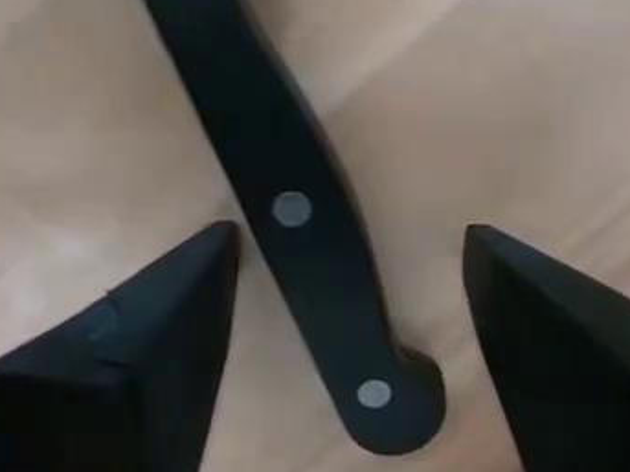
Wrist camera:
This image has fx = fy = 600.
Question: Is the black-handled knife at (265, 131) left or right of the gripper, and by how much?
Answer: Left 0.6 inches.

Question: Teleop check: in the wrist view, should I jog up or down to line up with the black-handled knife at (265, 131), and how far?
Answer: Up 1.1 inches.

